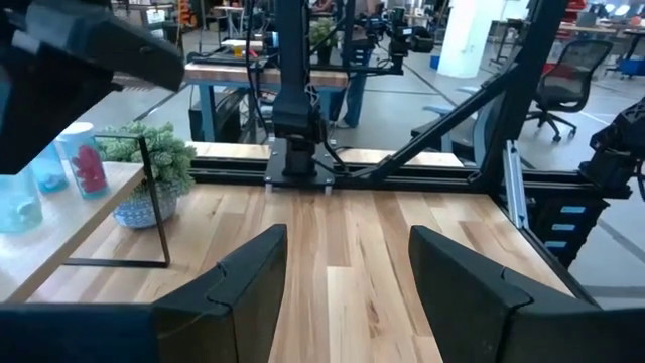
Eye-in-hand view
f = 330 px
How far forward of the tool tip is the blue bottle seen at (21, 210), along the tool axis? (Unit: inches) 4.4 inches
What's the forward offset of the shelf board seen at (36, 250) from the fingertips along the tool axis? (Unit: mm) 102 millimetres
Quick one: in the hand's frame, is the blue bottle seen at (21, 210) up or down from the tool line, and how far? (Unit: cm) down by 4.0 centimetres
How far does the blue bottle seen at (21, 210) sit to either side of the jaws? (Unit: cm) left by 22.5 centimetres
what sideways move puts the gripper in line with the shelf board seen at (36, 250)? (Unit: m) left by 0.214 metres
